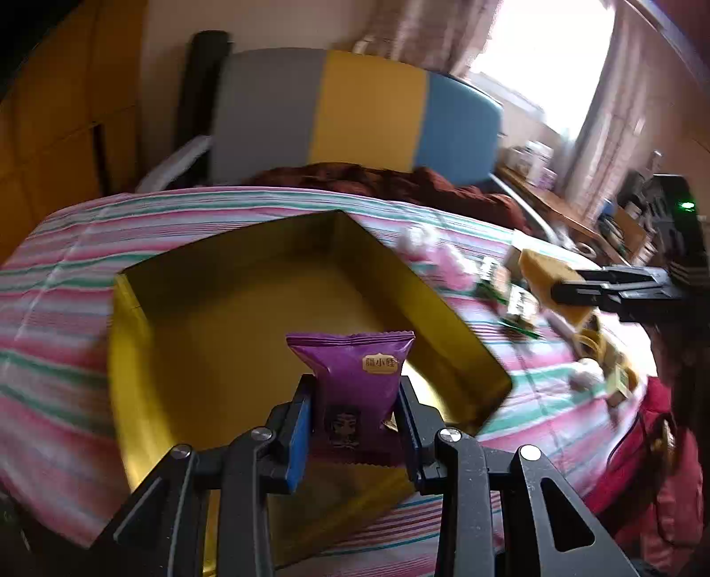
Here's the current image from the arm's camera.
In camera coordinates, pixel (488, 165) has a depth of 93 centimetres.
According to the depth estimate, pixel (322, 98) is 72 centimetres from the camera.
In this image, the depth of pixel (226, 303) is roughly 26 centimetres.
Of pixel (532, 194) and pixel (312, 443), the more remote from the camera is pixel (532, 194).
